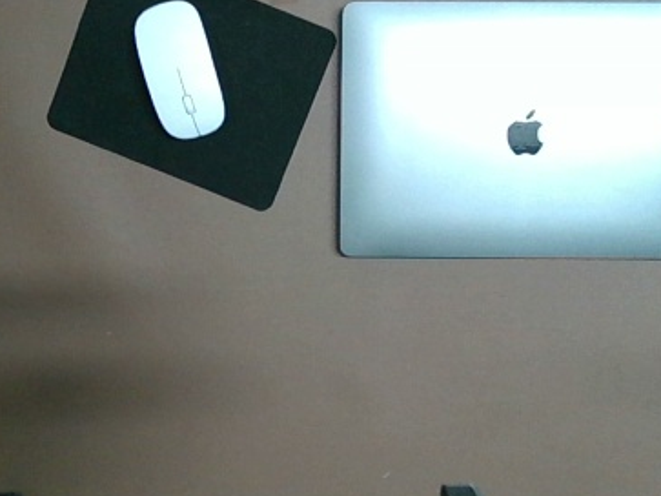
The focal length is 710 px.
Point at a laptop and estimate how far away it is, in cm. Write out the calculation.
Position in the image: (512, 128)
Endpoints: (526, 2), (526, 256)
Span in pixels = 256 − 2 = 254 px
Actual span ≈ 20.9 cm
Distance = focal length × actual span / span in pixels = 710 × 20.9 / 254 = 58.4 cm
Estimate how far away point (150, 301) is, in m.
0.622
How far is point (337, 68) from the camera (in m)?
0.590
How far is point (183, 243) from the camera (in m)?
0.614
